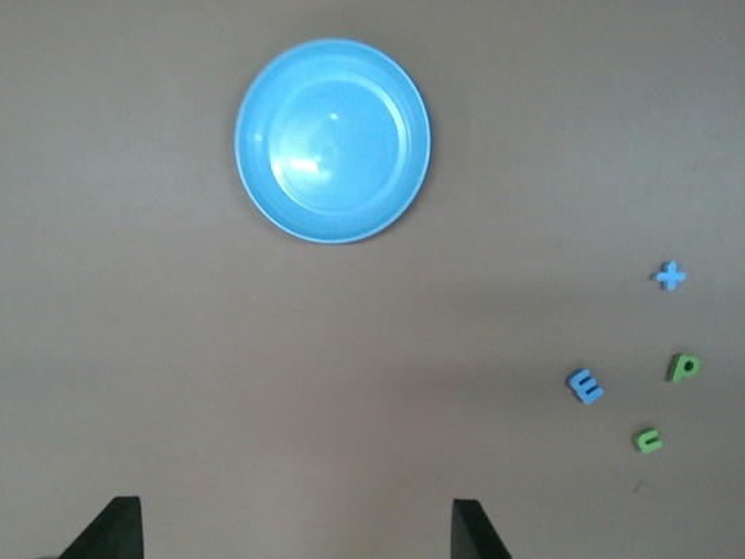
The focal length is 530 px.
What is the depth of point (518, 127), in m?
0.543
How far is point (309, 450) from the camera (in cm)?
62.4
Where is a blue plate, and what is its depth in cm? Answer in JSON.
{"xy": [332, 140], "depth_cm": 55.1}
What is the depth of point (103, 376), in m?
0.621
